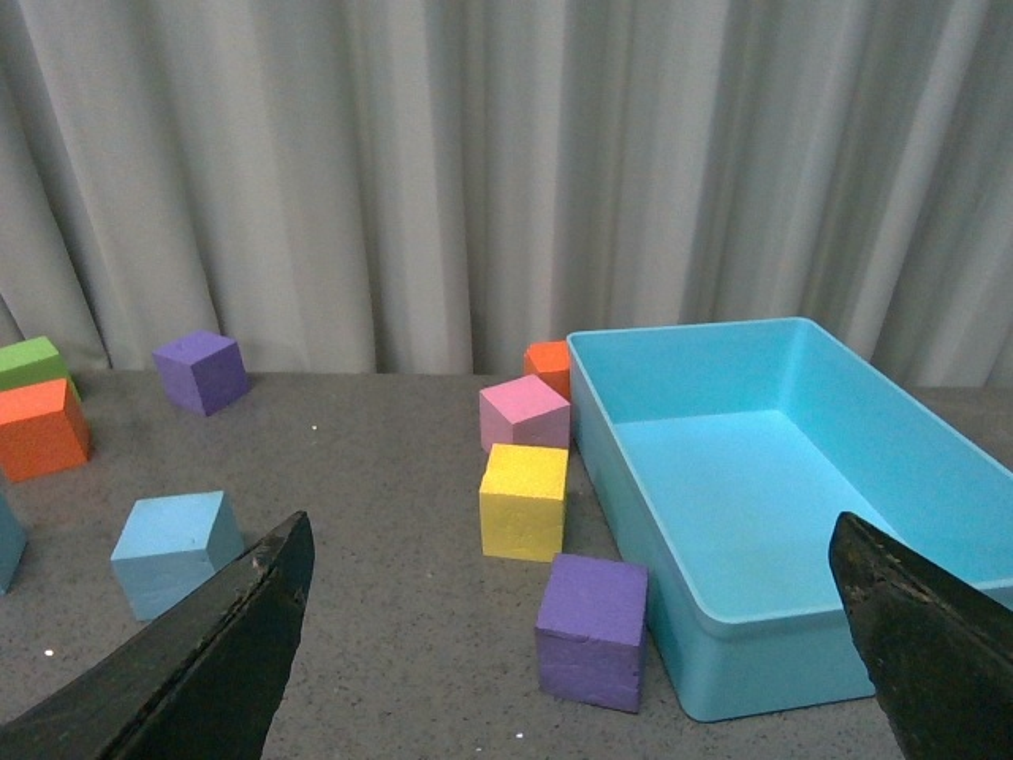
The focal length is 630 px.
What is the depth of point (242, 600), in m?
0.077
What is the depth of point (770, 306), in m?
0.687
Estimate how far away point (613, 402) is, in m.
0.610
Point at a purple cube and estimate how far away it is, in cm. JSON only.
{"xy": [592, 629], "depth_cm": 34.4}
